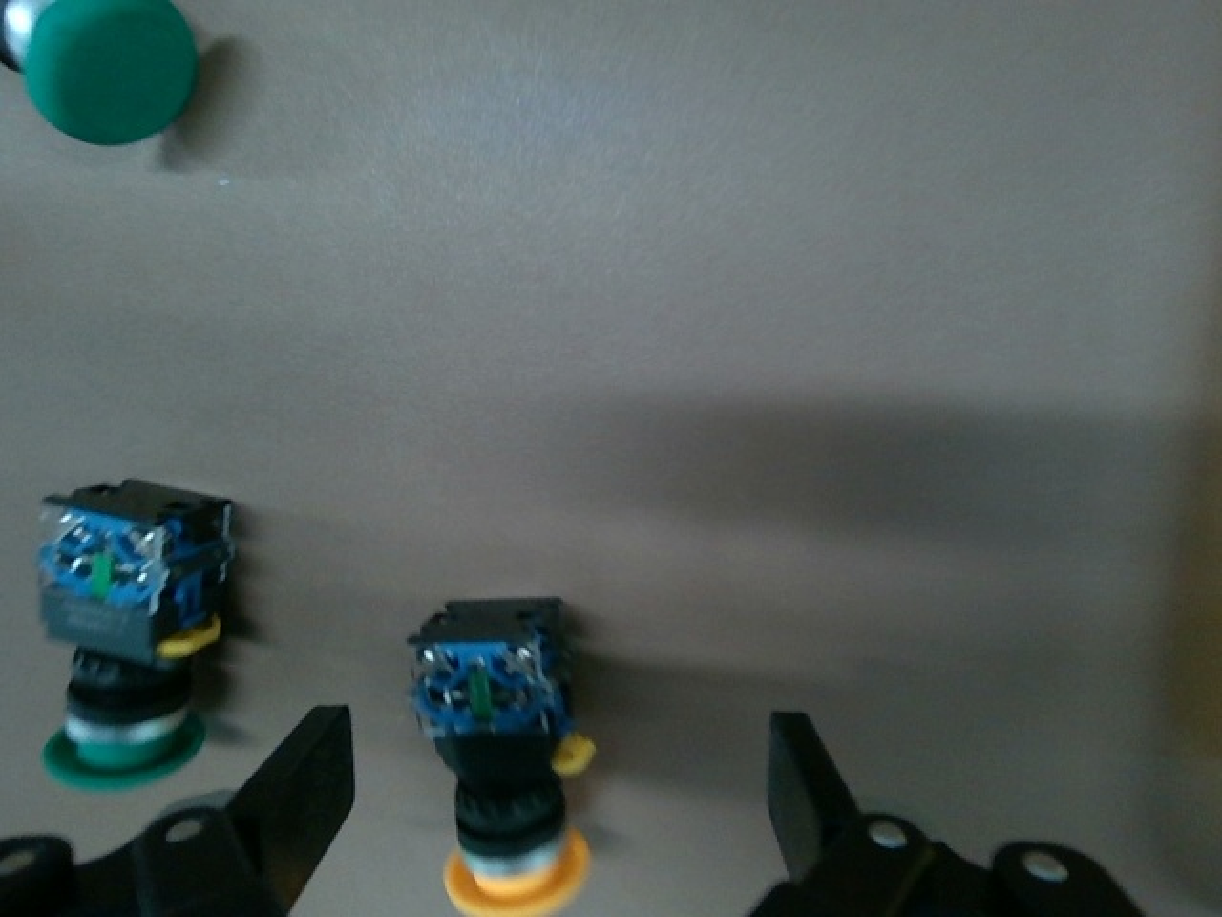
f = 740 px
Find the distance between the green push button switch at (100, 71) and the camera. The depth is 16.4 cm.
